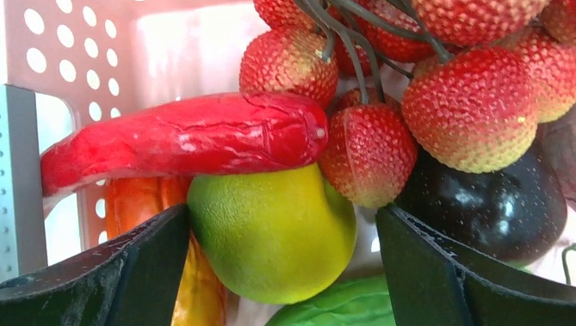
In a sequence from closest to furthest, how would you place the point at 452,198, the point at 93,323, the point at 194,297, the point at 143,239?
the point at 93,323
the point at 143,239
the point at 452,198
the point at 194,297

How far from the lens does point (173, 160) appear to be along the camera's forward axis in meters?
0.110

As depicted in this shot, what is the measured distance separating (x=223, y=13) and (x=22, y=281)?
165 mm

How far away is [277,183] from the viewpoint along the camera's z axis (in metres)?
0.125

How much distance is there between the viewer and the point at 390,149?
11.9 cm

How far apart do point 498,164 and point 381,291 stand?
73 mm

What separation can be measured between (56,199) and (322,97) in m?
0.105

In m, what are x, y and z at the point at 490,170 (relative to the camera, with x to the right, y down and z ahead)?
(0.063, 0.002, 0.115)

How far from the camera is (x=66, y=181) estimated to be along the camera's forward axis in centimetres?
13.0

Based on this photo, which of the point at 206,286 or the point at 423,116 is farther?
the point at 206,286

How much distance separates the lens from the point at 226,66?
20.0cm

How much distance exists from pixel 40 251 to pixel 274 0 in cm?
12.2

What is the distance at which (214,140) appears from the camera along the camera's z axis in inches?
4.13

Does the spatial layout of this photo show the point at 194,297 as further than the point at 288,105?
Yes

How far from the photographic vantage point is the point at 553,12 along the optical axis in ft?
0.326

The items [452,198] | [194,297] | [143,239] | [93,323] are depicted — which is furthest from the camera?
[194,297]

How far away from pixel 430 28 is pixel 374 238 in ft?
0.382

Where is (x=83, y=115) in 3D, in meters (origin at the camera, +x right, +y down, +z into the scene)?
(-0.083, -0.019, 0.151)

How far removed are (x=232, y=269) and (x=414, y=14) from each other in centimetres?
10.2

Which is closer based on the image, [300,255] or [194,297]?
[300,255]

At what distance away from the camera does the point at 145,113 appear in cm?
11.6

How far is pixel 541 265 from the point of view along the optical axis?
0.180 metres

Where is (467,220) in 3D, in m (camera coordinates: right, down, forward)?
(0.062, 0.020, 0.126)
